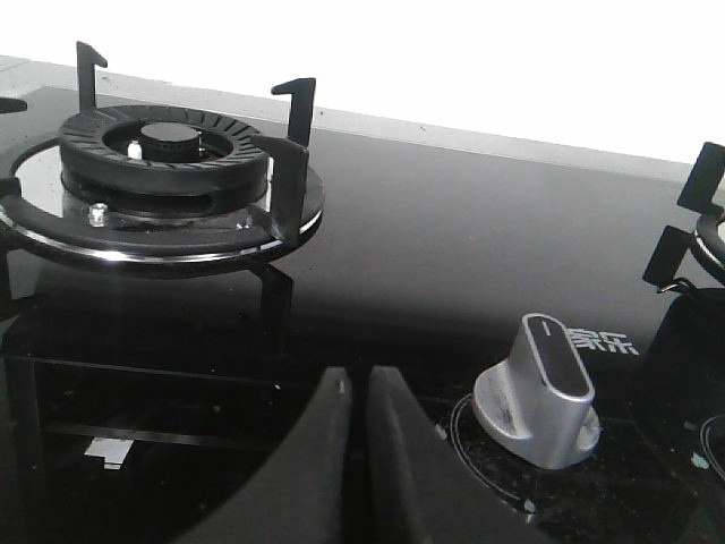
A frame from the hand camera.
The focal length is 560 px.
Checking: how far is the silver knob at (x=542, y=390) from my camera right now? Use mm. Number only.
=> 166
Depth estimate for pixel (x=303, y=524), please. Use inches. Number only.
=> 2.5
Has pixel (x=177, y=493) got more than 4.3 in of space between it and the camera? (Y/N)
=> Y.
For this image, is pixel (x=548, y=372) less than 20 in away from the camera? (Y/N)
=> Y.
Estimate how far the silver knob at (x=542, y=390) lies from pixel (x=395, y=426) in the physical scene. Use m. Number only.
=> 0.093
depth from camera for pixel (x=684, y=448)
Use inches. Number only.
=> 8.1
